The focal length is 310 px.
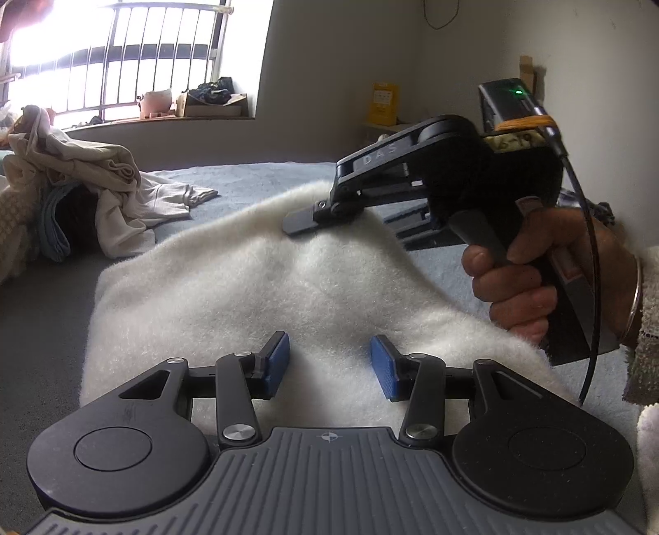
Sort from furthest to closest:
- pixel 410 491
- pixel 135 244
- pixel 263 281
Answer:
pixel 135 244 → pixel 263 281 → pixel 410 491

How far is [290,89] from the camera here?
1.46 m

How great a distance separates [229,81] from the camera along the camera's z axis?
1583mm

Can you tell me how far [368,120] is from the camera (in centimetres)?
174.4

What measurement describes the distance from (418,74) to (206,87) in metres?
1.47

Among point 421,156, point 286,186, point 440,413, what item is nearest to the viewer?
point 440,413

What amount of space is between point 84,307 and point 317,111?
5.472 feet

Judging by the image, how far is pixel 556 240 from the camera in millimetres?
132

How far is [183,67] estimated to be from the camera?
1.56m

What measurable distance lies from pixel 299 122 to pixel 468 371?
5.641ft

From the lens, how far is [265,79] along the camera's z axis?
54.00 inches

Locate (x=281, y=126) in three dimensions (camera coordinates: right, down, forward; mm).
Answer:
(-270, -772, 1531)

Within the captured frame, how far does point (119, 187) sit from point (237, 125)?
3.883ft

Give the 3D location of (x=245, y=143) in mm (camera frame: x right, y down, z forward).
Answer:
(-448, -656, 1463)

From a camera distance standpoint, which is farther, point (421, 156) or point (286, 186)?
point (286, 186)

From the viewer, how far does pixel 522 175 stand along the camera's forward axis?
0.13 meters

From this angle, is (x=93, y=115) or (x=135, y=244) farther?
(x=93, y=115)

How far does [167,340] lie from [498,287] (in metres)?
0.18

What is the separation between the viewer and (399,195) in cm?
16.3

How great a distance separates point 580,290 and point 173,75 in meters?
2.27

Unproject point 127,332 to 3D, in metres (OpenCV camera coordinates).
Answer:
(-0.115, 0.036, 0.143)

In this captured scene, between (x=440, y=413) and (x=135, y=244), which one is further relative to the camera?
(x=135, y=244)

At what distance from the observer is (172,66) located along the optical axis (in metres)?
1.51
